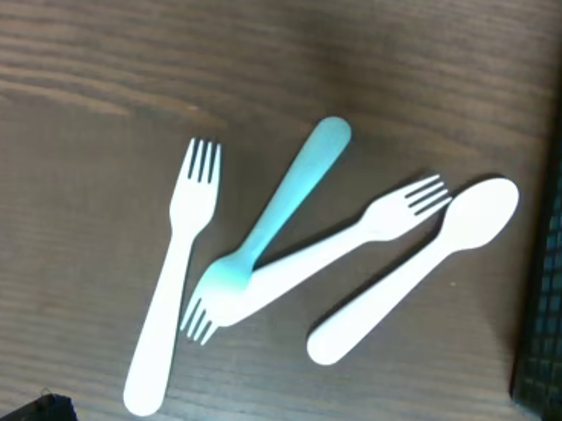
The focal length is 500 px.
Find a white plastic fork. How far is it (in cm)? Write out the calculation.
Location: (197, 186)
Edges: (140, 416), (209, 142)
Apparent span = √((209 − 140)² + (416 − 142)²) = 283 px
True span ≈ 16.6 cm
Depth = focal length × true span / apparent span = 500 × 16.6 / 283 = 29.3 cm
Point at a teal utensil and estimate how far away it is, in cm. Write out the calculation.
Location: (225, 282)
Edges: (186, 333), (343, 119)
Apparent span = √((343 − 186)² + (333 − 119)²) = 265 px
True span ≈ 16.2 cm
Depth = focal length × true span / apparent span = 500 × 16.2 / 265 = 30.6 cm
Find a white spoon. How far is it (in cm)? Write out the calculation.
Location: (481, 206)
Edges: (320, 363), (512, 182)
Apparent span = √((512 − 320)² + (363 − 182)²) = 264 px
True span ≈ 16.3 cm
Depth = focal length × true span / apparent span = 500 × 16.3 / 264 = 30.9 cm
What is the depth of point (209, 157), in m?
0.304
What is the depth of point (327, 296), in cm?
29.9
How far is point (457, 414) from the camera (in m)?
0.295
